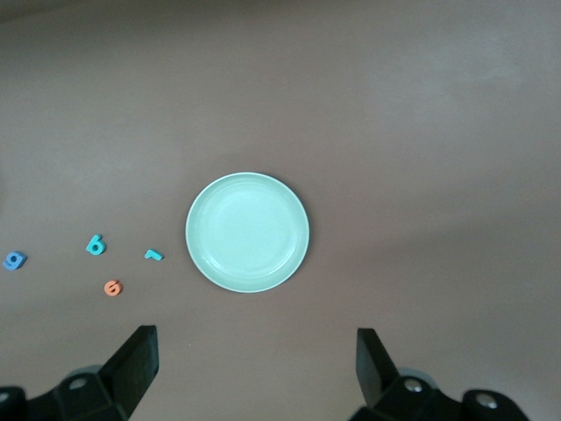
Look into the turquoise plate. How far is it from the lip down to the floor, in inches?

0.8

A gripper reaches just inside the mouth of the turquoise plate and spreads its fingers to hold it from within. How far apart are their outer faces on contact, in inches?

7.3

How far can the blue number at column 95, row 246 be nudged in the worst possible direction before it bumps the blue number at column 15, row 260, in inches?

4.2

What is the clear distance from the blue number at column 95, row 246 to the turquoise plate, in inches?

5.6

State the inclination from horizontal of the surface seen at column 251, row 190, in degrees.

8

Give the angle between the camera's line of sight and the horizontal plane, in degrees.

83

